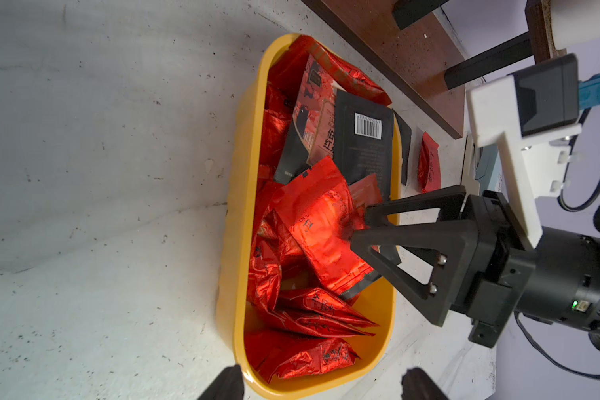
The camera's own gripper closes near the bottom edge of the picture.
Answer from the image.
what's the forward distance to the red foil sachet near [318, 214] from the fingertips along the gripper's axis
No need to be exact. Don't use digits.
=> one hundred sixteen millimetres
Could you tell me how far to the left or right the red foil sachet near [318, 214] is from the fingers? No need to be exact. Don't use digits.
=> left: six millimetres
